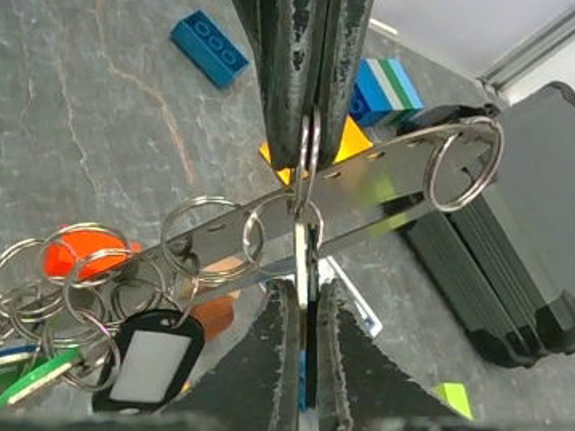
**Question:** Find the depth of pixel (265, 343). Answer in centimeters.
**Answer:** I'd say 10.6 centimeters.

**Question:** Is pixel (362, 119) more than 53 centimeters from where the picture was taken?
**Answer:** Yes

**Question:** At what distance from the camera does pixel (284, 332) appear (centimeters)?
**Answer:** It's about 11.0 centimeters away.

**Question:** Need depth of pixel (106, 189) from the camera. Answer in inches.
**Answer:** Somewhere near 18.6 inches.

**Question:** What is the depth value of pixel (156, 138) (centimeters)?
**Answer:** Depth: 52.3 centimeters.

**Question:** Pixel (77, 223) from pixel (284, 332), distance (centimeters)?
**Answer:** Best guess: 36.3 centimeters.

